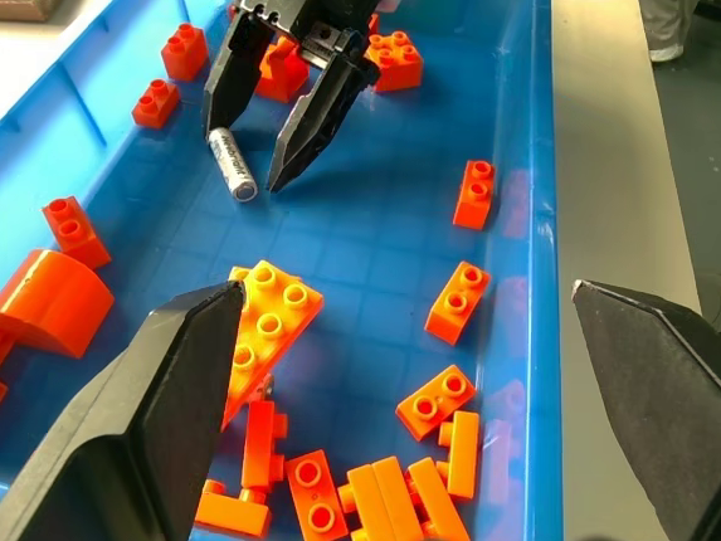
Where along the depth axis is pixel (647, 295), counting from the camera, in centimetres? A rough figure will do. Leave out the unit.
8
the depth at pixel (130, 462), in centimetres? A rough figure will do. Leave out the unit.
6
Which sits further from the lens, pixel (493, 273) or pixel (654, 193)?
pixel (654, 193)
